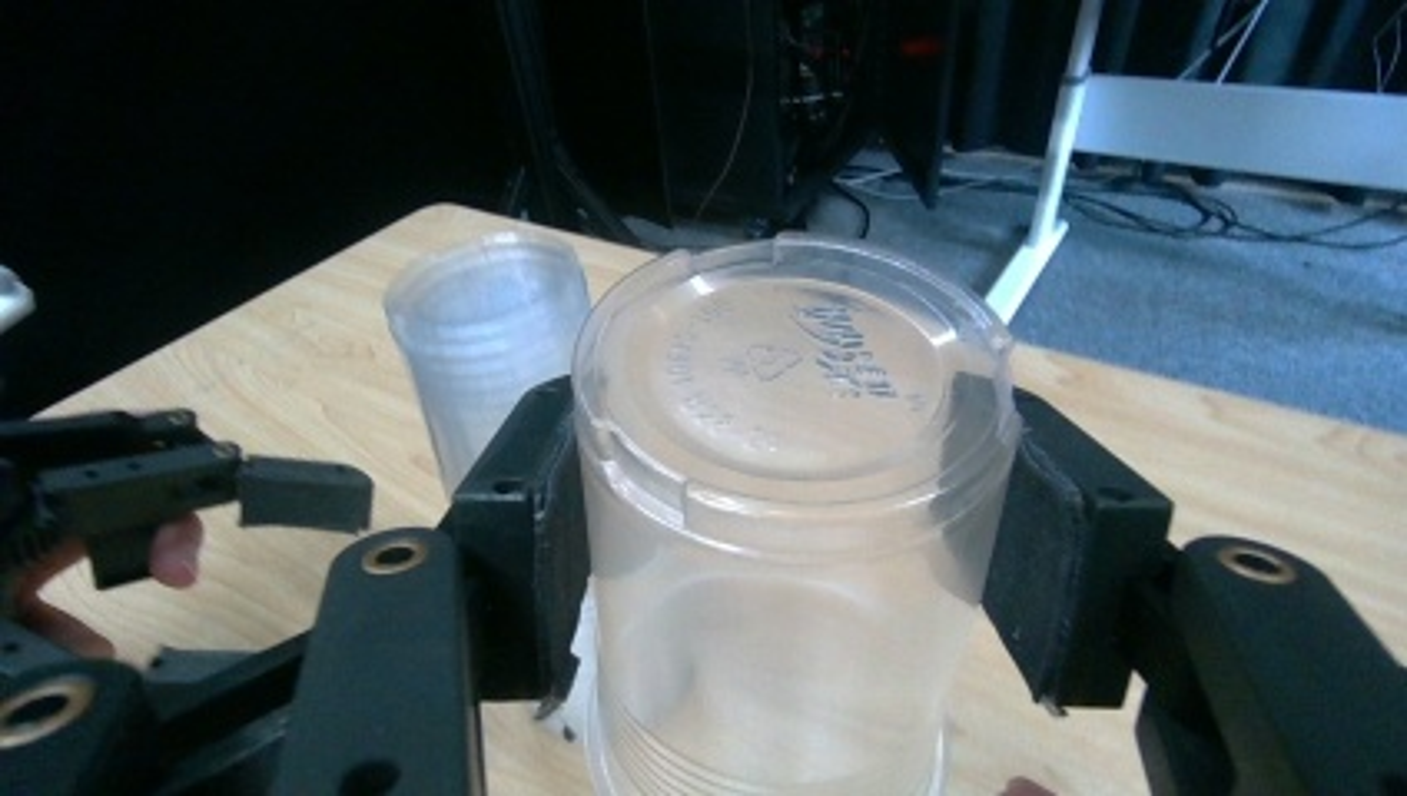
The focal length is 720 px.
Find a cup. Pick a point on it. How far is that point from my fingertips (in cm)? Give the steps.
Where the fingertips would meet: pixel (759, 439), depth ≈ 11.2 cm
Cup: pixel (798, 422), depth ≈ 7.8 cm
Forward = object depth - fingertip depth = 7.8 - 11.2 = -3.4 cm
Right of the fingertips ≈ 0.1 cm
Down from the fingertips ≈ -0.4 cm
Distance = √(forward² + right² + down²) = √((-3.4)² + 0.1² + (-0.4)²) = 3.4 cm
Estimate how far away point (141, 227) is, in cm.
92.0
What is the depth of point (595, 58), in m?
1.573
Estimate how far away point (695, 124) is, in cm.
160.1
